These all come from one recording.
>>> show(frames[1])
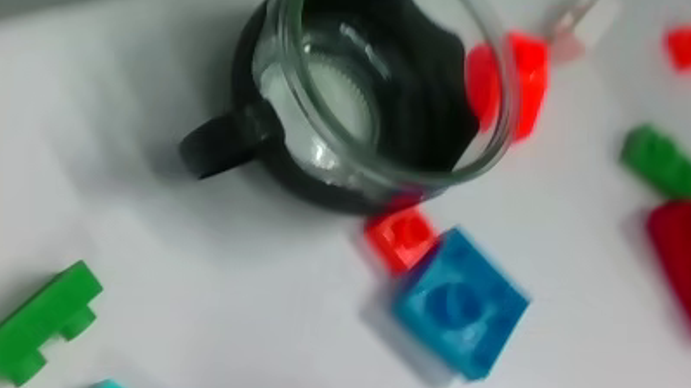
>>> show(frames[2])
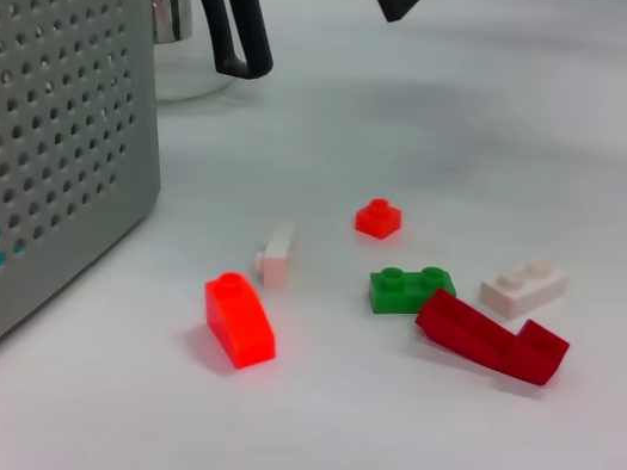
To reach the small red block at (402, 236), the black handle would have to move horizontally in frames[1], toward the right.
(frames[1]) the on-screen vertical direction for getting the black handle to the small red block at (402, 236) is down
